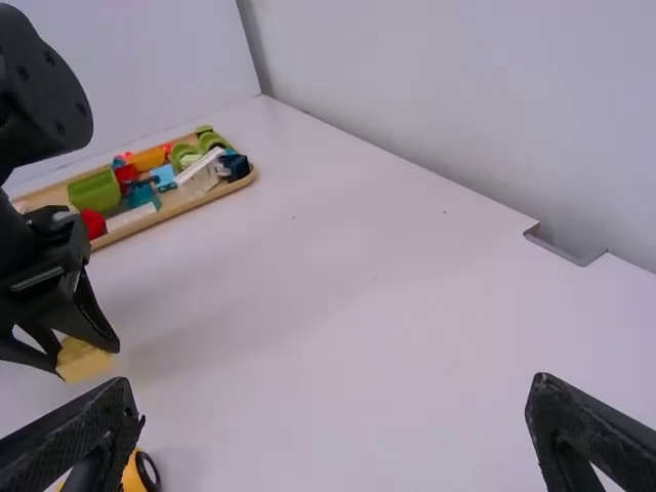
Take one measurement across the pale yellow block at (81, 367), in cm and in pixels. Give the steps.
True size: about 3.0 cm
Opposite edges: (77, 381), (89, 344)
Size in the image = sqrt((89 - 77)^2 + (381 - 344)^2) = 39 px
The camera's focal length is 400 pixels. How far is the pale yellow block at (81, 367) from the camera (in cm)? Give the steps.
Distance from the camera = focal length * true size / size in the image = 400 * 3.0 / 39 = 30.8 cm
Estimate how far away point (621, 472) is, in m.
0.065
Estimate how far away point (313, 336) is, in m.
0.333
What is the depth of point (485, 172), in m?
0.466
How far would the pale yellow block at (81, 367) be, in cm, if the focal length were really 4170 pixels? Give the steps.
Distance from the camera = focal length * true size / size in the image = 4170 * 3.0 / 39 = 320.8 cm
